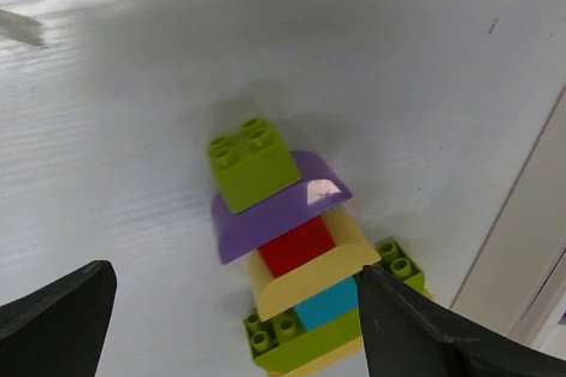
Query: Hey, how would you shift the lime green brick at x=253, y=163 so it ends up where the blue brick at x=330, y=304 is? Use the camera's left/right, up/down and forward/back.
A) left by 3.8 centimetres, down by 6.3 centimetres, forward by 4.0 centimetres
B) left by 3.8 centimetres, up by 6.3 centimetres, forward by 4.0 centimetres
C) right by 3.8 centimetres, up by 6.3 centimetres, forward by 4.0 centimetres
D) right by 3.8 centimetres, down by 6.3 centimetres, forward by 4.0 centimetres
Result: D
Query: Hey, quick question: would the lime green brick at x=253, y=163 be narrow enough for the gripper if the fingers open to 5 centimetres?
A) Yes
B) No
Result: A
